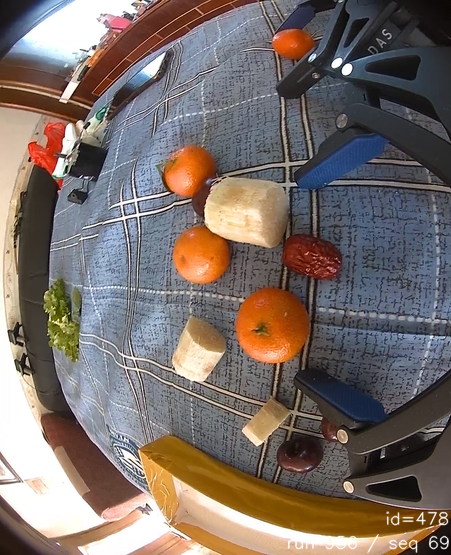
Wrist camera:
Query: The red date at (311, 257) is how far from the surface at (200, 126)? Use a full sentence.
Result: Measured point to point, the surface at (200, 126) and the red date at (311, 257) are 14.7 centimeters apart.
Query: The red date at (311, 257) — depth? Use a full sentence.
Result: Relative to the camera, the red date at (311, 257) sits at a depth of 9.4 centimeters.
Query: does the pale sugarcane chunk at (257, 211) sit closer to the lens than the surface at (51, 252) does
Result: Yep
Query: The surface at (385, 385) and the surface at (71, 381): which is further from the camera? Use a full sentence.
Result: Depth comparison of the surface at (385, 385) and the surface at (71, 381): the farther is the surface at (71, 381).
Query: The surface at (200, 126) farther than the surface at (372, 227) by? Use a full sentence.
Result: How much farther the surface at (200, 126) is than the surface at (372, 227) from the camera: 5.7 centimeters.
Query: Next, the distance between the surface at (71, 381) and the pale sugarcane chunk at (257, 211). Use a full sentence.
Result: Measured point to point, the surface at (71, 381) and the pale sugarcane chunk at (257, 211) are 53.3 centimeters apart.
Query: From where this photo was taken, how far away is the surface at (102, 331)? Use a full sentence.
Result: The camera is separated from the surface at (102, 331) by 22.6 centimeters.
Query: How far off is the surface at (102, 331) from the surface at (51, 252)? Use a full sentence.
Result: The Euclidean distance from the surface at (51, 252) to the surface at (102, 331) measures 34.4 centimeters.
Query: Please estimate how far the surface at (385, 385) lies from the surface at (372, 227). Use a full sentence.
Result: The segment joining the surface at (385, 385) and the surface at (372, 227) has a length of 8.6 centimeters.
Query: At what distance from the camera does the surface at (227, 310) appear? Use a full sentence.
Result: The surface at (227, 310) sits 13.5 centimeters from the camera.
